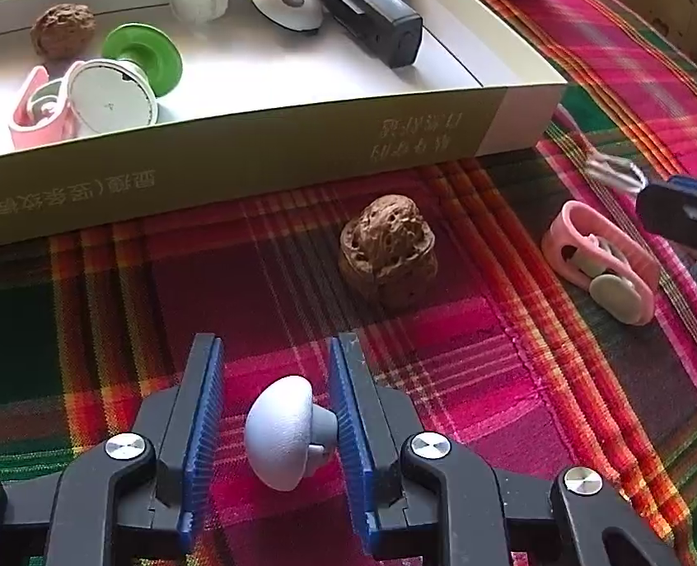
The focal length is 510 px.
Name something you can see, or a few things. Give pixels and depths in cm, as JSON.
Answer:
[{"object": "pink clip", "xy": [600, 262], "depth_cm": 15.7}, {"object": "small white mushroom-shaped knob", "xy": [287, 443], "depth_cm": 9.8}, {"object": "walnut", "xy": [387, 250], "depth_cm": 13.0}, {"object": "green-walled box", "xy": [192, 171], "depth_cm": 13.9}]

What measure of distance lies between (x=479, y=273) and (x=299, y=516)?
3.72 inches

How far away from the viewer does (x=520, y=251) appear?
17.4 cm

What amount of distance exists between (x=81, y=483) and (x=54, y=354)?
6.5 cm

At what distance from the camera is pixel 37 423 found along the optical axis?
0.108 metres

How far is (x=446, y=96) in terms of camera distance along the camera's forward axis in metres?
0.156

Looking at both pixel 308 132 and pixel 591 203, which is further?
pixel 591 203

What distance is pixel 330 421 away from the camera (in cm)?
10.9

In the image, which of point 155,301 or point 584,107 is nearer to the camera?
point 155,301

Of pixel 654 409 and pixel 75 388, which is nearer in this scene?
pixel 75 388

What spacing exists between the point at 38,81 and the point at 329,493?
17.3 centimetres

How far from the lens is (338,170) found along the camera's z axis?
0.546ft

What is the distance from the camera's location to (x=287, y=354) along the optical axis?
13.5 cm

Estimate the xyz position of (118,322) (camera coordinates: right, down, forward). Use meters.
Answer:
(-0.062, 0.012, 0.129)

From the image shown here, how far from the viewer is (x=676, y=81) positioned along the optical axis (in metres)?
0.307

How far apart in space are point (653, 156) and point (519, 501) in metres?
0.231

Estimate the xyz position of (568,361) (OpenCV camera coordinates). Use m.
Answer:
(0.071, 0.026, 0.152)

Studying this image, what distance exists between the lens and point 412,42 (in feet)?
0.695
